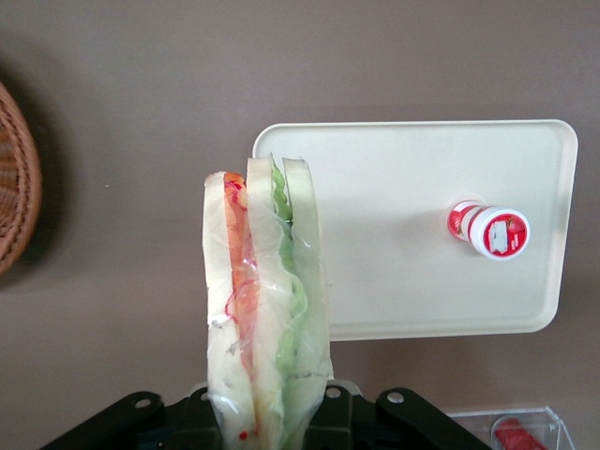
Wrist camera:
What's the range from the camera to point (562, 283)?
0.463 m

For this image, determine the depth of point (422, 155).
0.422 m

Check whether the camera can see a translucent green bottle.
no

